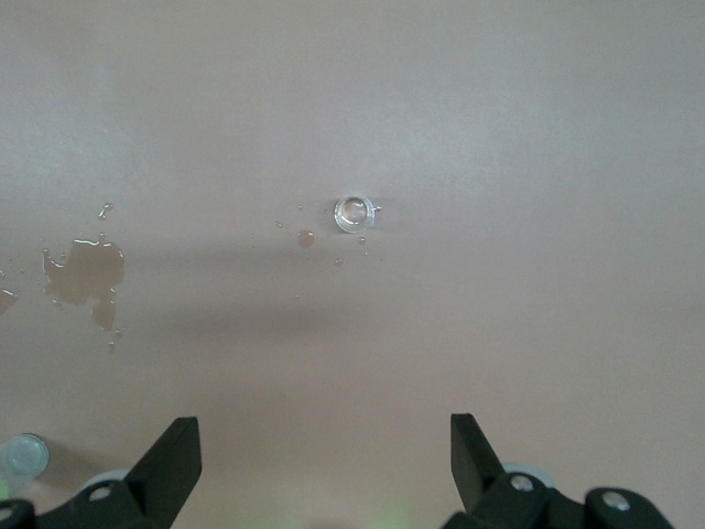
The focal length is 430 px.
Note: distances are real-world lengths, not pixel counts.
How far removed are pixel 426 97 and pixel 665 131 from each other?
0.337 metres

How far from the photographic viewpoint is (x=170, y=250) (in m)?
0.615

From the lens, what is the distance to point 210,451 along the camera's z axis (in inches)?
26.48

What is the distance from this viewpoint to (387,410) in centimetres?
66.1

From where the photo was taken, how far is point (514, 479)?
0.103 meters

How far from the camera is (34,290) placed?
0.625 m

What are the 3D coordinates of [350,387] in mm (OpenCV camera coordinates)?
(-6, 186, 654)

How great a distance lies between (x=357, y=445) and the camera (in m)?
0.671

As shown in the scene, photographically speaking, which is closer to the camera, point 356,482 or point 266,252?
point 266,252

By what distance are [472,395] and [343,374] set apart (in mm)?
202

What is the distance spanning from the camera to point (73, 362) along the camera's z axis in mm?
645

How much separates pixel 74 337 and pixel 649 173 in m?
0.874

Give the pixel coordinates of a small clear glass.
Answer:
[353, 215]

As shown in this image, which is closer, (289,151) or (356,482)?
(289,151)

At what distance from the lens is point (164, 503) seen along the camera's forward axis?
126 mm

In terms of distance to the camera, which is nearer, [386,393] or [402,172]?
[402,172]

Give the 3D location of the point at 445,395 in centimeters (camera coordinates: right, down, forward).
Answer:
(14.0, 19.9, 65.6)

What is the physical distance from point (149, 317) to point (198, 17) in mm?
426
